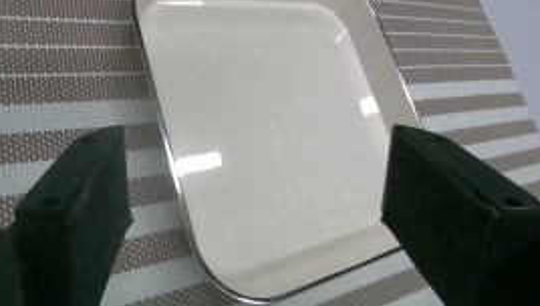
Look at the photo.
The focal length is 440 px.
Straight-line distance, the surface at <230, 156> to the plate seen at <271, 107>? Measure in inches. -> Approximately 1.4 inches.
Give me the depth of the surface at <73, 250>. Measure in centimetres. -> Approximately 6.6 centimetres.
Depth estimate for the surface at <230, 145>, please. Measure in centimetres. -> About 19.7 centimetres from the camera.
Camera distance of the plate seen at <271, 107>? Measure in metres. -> Looks like 0.217 metres.
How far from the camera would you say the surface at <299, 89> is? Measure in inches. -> Maybe 9.1 inches.
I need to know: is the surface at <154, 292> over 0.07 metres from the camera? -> yes
